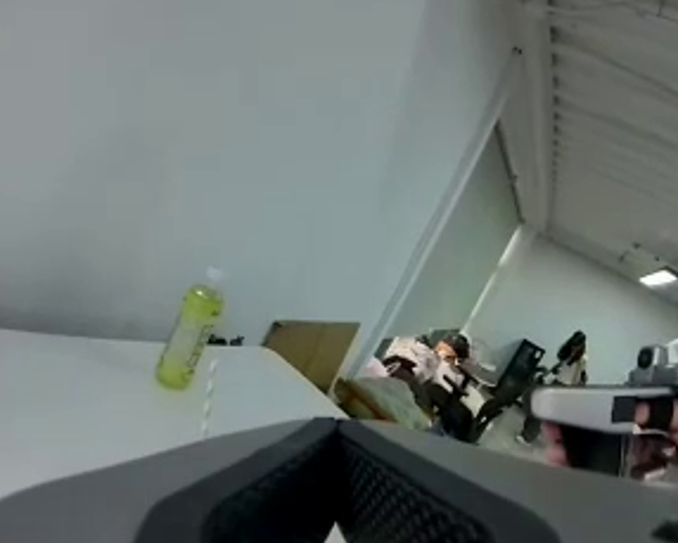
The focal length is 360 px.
[request] If I'm looking through this camera, how far away is the green bottle at [190, 333]? Reply in plain English.
[reply] It's 522 mm away.
[request] How far do you reckon the point at [221, 231] is from the green bottle at [190, 333]? Reply in plain English.
[reply] roughly 341 mm
[request] Between the point at [74, 209] and the point at [586, 221], which is further from where the shot was taken? Reply in plain English.
[reply] Farther: the point at [586, 221]
[request] Which is nearer to the camera, would you say: the point at [117, 425] or the point at [361, 233]? Reply in plain English.
[reply] The point at [117, 425] is closest.
[request] Is the point at [399, 394] less than 2300 mm out from the lens? Reply YES or NO.
[reply] YES.
[request] I want to know how far the point at [195, 254] is from the camera. Reply in plain English.
[reply] It's roughly 775 mm from the lens.
[request] How far is the point at [221, 231] from where the picture was taken? Reply in plain English.
[reply] Around 802 mm.
